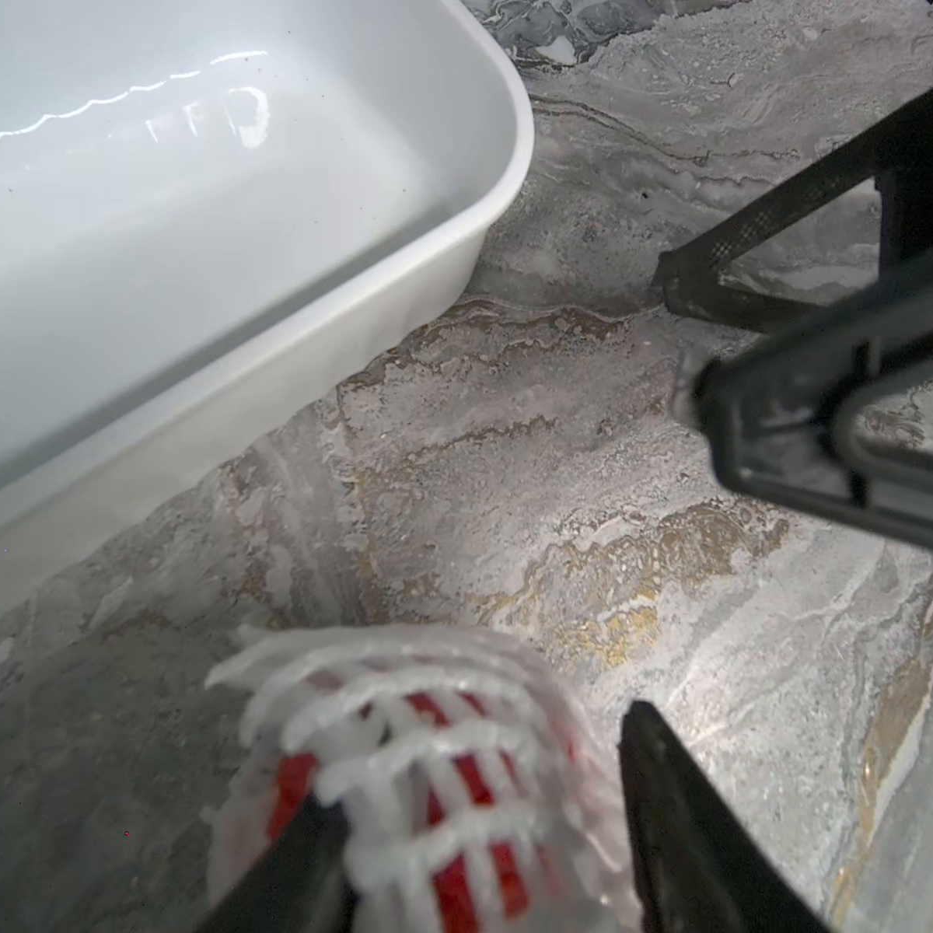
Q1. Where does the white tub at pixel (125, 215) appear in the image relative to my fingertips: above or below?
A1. Above.

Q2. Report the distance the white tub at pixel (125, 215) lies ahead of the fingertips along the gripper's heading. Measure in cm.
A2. 13.4 centimeters.

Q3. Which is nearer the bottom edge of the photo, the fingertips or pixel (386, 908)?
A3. Pixel (386, 908).

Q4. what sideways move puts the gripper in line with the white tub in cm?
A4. 13.7 centimeters left.

